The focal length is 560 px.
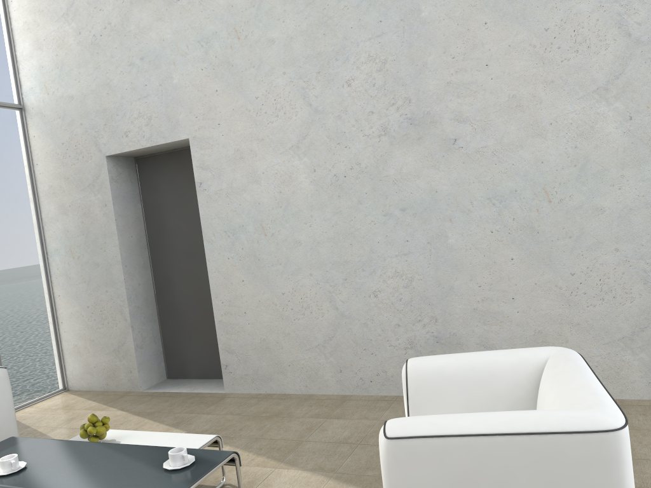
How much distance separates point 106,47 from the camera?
4.78 metres

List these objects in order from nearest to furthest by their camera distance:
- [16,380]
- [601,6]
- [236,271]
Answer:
[601,6], [236,271], [16,380]

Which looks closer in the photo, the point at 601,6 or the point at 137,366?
the point at 601,6

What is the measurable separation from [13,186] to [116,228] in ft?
3.54

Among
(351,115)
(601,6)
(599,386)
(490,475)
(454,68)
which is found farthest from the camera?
(351,115)

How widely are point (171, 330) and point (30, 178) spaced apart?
1.94 m

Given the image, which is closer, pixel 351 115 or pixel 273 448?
pixel 273 448

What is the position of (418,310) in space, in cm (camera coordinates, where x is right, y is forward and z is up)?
(64, 391, -46)

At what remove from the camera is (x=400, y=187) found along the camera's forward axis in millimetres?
3873

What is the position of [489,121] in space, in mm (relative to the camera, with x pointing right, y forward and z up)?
(1044, 3595, 780)

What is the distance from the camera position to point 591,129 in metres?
3.36

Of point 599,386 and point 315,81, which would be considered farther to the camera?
point 315,81

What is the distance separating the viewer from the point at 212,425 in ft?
12.9

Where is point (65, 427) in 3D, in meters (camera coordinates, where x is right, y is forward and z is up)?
(-1.98, 4.30, -1.40)

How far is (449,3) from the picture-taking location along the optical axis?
3620 mm

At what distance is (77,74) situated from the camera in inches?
195

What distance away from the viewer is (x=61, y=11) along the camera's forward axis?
494 cm

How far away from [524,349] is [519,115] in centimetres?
180

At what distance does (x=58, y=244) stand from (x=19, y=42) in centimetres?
189

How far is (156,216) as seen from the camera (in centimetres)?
519

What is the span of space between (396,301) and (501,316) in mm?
716

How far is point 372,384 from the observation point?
4106 mm

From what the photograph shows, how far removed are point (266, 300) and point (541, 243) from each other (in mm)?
2054
